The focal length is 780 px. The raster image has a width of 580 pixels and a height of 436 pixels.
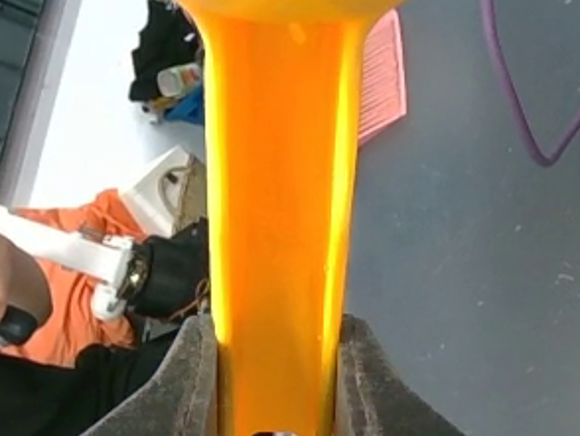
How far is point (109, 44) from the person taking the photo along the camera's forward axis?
244.8cm

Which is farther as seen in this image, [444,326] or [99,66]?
[99,66]

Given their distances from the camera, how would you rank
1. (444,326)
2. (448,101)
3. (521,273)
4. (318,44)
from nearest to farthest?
(318,44) → (521,273) → (444,326) → (448,101)

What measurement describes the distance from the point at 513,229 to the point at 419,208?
126mm

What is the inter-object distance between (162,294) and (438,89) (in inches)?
18.67

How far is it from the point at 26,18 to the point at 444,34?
1842mm

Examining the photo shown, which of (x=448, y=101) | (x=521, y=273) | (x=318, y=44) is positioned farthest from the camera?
(x=448, y=101)

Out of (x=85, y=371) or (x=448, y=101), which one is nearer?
(x=448, y=101)

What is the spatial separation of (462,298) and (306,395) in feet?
1.656

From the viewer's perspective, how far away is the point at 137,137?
240.9 cm

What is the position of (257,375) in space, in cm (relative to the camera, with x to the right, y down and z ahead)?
(-0.5, 2.6, 12.8)

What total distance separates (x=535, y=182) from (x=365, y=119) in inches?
10.42

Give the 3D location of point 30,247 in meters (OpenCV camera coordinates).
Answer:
(-0.334, 0.038, 0.998)

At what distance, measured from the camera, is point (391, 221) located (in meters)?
0.732

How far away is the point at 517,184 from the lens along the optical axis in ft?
1.965

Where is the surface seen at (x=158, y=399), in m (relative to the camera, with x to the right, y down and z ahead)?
(-0.017, 0.023, 0.099)

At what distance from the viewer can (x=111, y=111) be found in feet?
7.845

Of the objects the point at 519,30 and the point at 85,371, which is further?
the point at 85,371

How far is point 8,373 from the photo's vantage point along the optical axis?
1205mm

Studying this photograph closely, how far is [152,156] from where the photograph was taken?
2414 mm

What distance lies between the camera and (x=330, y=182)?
11.2 centimetres

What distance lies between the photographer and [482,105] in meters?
0.665
